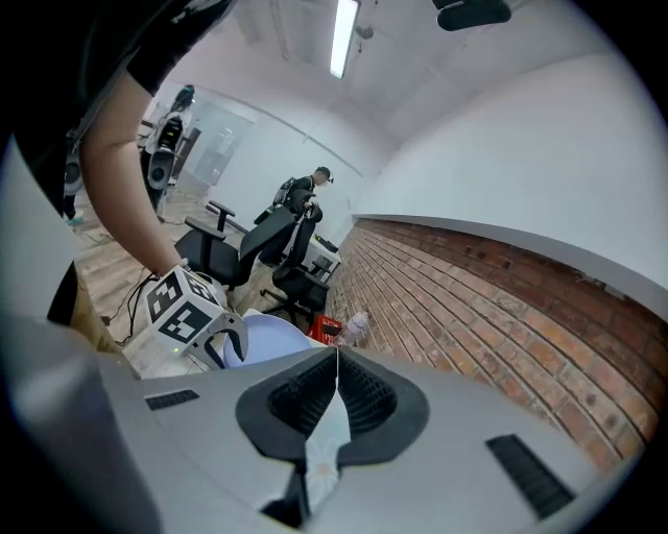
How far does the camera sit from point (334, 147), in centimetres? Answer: 262 cm.
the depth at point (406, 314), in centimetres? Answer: 74 cm.
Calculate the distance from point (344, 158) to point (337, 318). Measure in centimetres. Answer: 291 cm.
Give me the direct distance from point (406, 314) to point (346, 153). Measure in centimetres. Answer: 312 cm.
